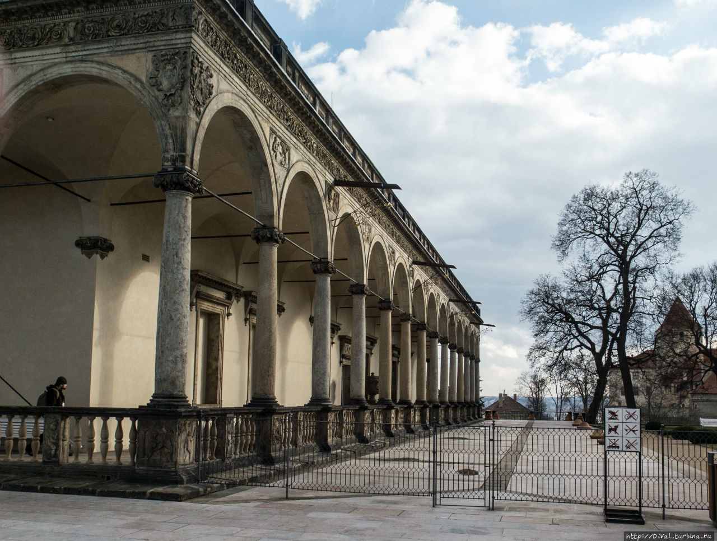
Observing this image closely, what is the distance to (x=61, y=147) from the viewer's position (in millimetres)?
15016

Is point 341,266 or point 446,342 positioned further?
point 446,342

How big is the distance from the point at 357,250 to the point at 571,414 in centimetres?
4124

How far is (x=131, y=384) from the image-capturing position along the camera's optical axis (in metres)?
16.5

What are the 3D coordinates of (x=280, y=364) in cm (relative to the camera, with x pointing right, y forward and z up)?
(-306, 2722, -370)

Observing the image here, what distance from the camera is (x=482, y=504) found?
10.2 meters

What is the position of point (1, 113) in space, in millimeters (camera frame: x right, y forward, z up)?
(-6298, 12250, 2761)

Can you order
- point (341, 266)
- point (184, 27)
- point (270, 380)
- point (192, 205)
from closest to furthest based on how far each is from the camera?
point (184, 27) < point (270, 380) < point (192, 205) < point (341, 266)

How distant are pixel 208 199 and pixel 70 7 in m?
7.95

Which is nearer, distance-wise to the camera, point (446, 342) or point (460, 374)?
point (446, 342)

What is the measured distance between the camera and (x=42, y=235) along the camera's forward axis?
16.0 m

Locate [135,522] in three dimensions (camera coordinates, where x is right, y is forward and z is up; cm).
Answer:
(-265, 823, -299)

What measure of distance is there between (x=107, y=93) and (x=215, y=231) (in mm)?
8478

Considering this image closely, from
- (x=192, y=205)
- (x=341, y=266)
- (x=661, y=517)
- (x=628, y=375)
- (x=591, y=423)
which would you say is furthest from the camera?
(x=591, y=423)

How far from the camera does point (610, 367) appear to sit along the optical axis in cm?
3703

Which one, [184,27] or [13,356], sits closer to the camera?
[184,27]

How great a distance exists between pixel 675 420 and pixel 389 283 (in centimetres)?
2855

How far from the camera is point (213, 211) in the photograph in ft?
66.7

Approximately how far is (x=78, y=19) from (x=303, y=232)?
10.2 meters

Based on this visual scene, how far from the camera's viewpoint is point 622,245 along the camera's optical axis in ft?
120

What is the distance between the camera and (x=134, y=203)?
15.9 metres

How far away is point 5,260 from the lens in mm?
16219

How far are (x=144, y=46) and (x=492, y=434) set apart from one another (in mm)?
8516
